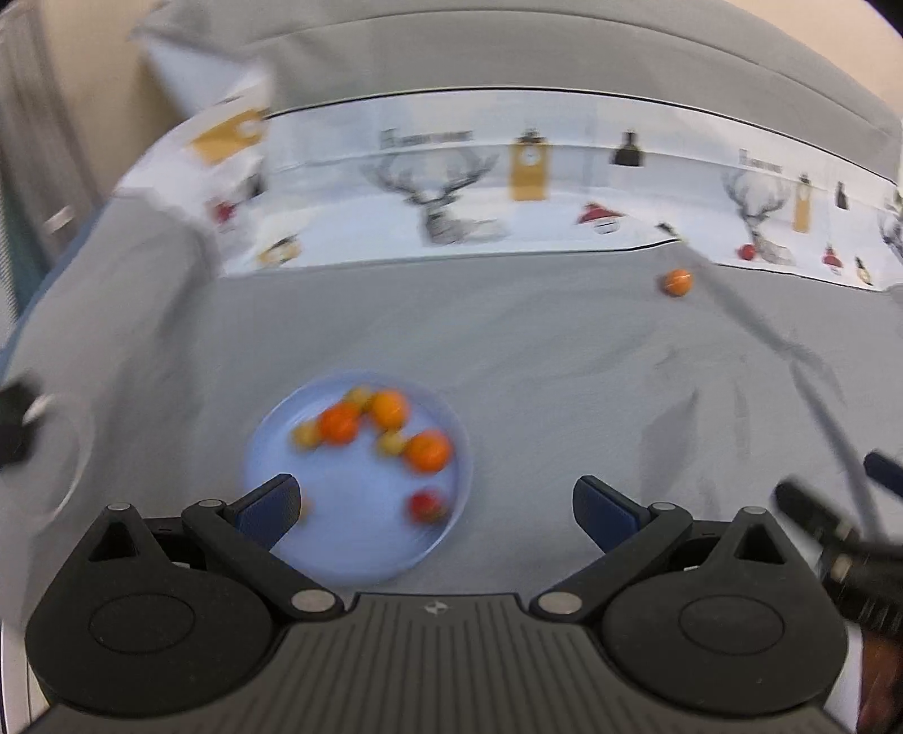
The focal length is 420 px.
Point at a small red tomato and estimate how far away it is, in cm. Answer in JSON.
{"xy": [424, 506], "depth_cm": 32.4}
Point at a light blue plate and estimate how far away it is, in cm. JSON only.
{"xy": [359, 536], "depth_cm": 32.6}
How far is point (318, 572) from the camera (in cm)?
30.2
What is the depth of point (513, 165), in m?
0.572
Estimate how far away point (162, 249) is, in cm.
36.9
